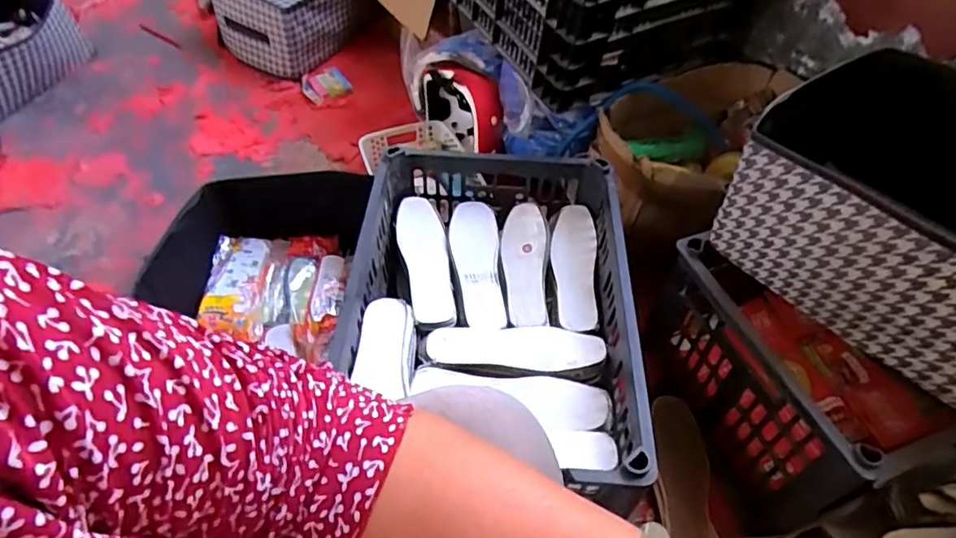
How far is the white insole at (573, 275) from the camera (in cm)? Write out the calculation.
Opposite edges: (573, 204), (574, 331)
True size ~ 18.2 cm
Size in pixels = sqrt((574 - 573)**2 + (331 - 204)**2) = 127 px
Focal length ~ 580 px
Distance = focal length * true size / size in pixels = 580 * 18.2 / 127 = 83.1 cm
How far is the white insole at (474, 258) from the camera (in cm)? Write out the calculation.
Opposite edges: (470, 201), (483, 329)
True size ~ 18.7 cm
Size in pixels = sqrt((483 - 470)**2 + (329 - 201)**2) = 129 px
Distance = focal length * true size / size in pixels = 580 * 18.7 / 129 = 84.1 cm
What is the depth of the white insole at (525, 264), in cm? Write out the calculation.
Opposite edges: (524, 203), (525, 327)
True size ~ 17.9 cm
Size in pixels = sqrt((525 - 524)**2 + (327 - 203)**2) = 124 px
Distance = focal length * true size / size in pixels = 580 * 17.9 / 124 = 83.7 cm
